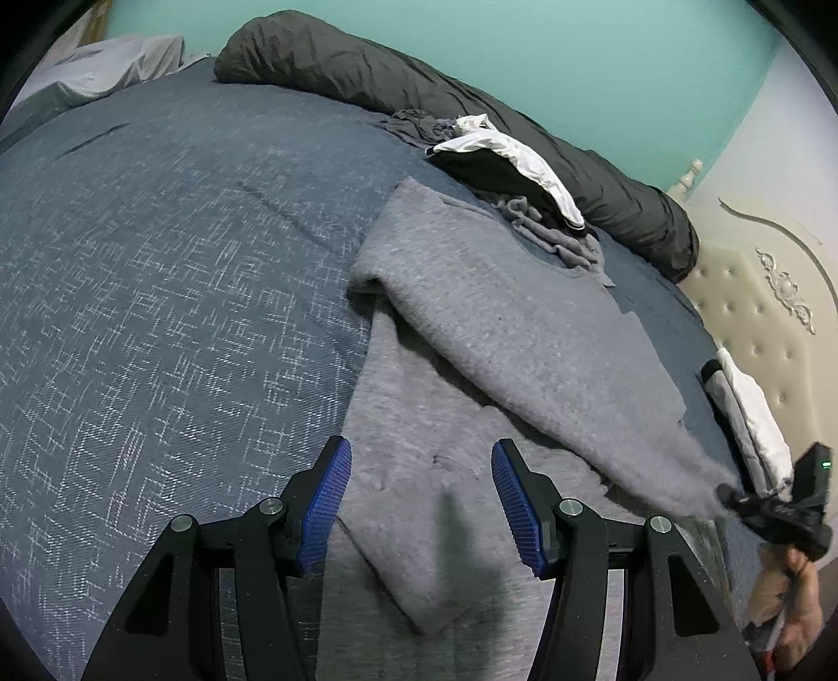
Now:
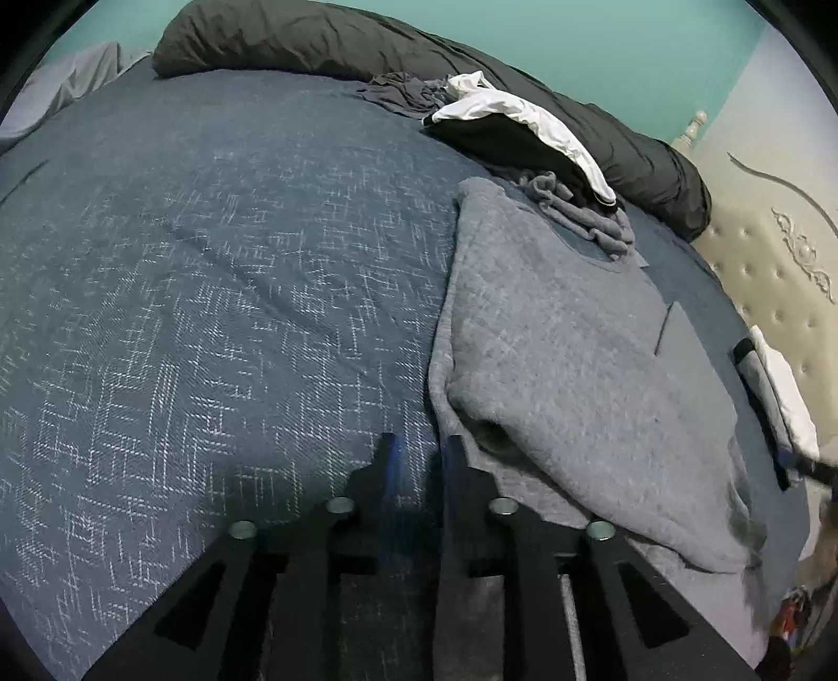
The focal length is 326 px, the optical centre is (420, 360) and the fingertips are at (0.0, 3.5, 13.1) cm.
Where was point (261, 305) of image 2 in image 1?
[293, 228]
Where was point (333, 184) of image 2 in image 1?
[348, 182]
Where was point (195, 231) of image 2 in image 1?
[257, 189]
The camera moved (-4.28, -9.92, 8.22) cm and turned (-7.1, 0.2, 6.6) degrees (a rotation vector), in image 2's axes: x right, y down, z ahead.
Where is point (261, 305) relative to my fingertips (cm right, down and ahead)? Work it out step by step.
In image 1: (293, 228)
Lens distortion: too large to triangulate
Estimated depth ≈ 14.5 cm
Right of the camera ≈ -7.9 cm
Down from the camera ≈ -2.7 cm
Offset = (right, down, depth) - fingertips = (-7.9, -2.7, 14.5) - (0.0, 3.5, 13.1) = (-7.9, -6.2, 1.4) cm
Would closing now pinch that exact spot? no
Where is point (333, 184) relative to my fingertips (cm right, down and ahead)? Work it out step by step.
In image 1: (348, 182)
Lens distortion: too large to triangulate
Estimated depth ≈ 23.1 cm
Right of the camera ≈ -7.1 cm
Down from the camera ≈ -14.4 cm
Offset = (right, down, depth) - fingertips = (-7.1, -14.4, 23.1) - (0.0, 3.5, 13.1) = (-7.1, -17.9, 10.0) cm
Would closing now pinch that exact spot? no
